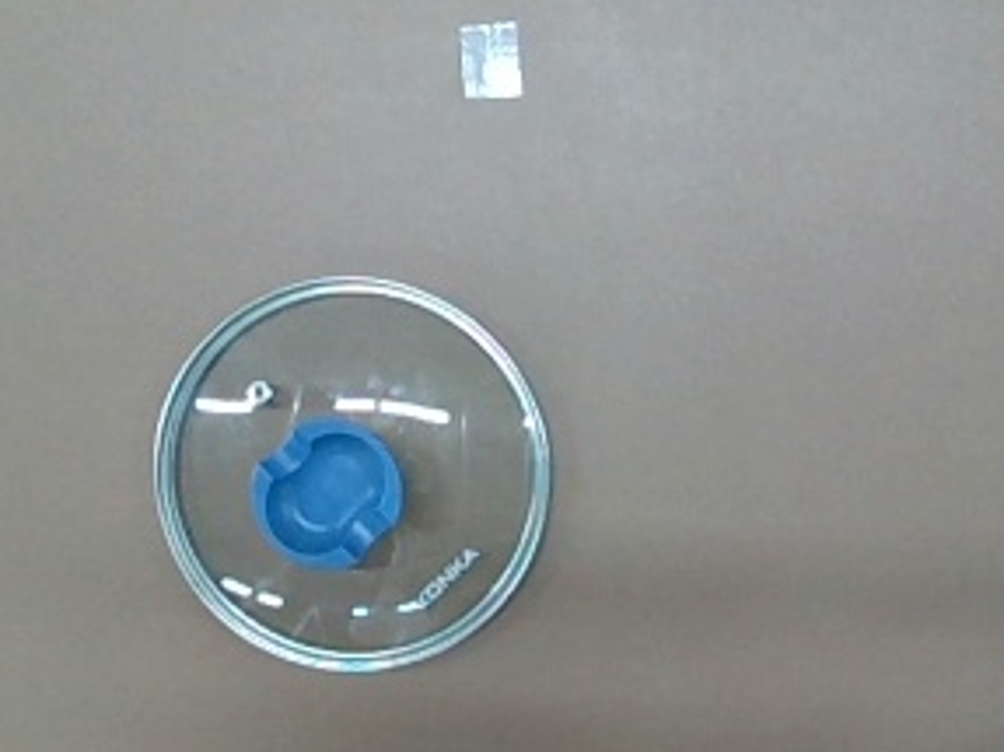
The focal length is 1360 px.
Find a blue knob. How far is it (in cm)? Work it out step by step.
Position in the image: (330, 487)
Edge pixels: (275, 548), (381, 441)
Apparent size = sqrt((381 - 275)^2 + (548 - 441)^2) = 151 px
Physical size ≈ 6.1 cm
Distance = focal length * physical size / apparent size = 1360 * 6.1 / 151 = 54.9 cm
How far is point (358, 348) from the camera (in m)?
0.586
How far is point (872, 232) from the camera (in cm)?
57.0
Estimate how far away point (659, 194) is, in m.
0.573
